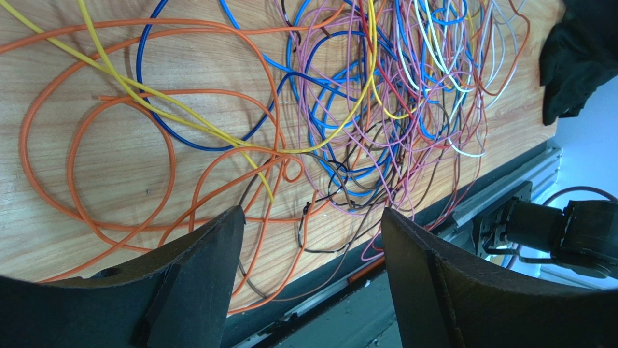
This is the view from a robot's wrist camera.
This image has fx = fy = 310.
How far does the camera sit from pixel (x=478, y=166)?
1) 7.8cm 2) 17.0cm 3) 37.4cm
3)
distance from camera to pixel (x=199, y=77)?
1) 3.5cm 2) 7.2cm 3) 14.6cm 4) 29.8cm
3)
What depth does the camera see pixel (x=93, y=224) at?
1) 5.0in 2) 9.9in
1)
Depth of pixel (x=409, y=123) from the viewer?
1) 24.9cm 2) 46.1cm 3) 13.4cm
1)
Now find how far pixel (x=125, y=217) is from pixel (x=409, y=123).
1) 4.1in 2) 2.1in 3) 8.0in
3)
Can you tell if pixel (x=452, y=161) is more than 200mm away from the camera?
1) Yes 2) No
1)
